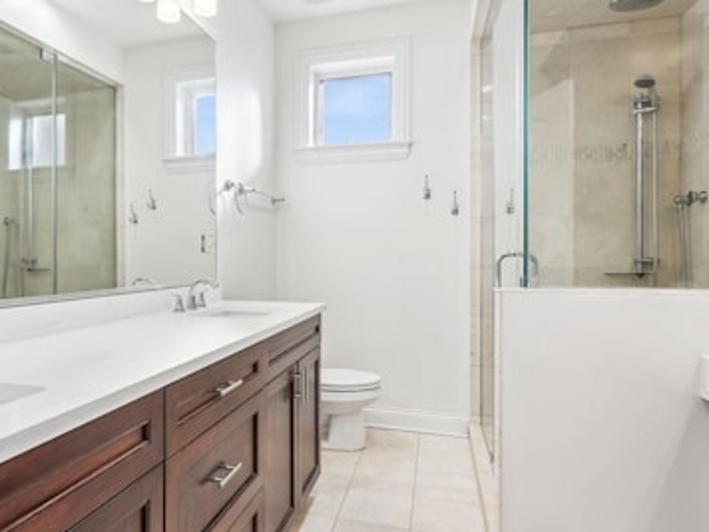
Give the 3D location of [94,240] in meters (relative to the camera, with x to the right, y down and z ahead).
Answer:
(-0.91, -0.09, 1.73)

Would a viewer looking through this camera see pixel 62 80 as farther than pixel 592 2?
No

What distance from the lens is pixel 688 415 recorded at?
172 cm

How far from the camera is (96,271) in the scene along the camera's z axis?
1.74m

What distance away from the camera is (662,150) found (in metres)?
2.81

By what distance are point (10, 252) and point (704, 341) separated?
197 cm

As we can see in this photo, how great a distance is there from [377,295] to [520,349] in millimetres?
1632

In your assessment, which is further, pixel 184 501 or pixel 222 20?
pixel 222 20

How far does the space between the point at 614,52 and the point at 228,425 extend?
8.45ft

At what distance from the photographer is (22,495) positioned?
666mm

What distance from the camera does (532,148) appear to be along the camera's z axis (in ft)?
7.06

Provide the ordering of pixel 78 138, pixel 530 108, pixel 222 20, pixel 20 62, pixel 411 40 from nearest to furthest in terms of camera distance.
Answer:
pixel 20 62 → pixel 78 138 → pixel 530 108 → pixel 222 20 → pixel 411 40

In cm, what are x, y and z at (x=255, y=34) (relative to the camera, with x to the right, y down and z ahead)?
(-60, -136, 305)

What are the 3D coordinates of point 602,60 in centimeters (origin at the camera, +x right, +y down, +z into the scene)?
(115, -99, 279)

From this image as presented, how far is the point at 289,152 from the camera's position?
3405 millimetres

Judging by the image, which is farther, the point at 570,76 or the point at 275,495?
the point at 570,76

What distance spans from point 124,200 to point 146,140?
28 centimetres

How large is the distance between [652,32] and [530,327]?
6.06 feet

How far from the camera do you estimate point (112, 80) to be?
1793 mm

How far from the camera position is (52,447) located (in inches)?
28.4

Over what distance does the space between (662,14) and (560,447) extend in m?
2.10

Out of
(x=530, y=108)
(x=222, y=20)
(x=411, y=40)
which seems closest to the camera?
(x=530, y=108)

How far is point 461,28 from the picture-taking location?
10.6 feet
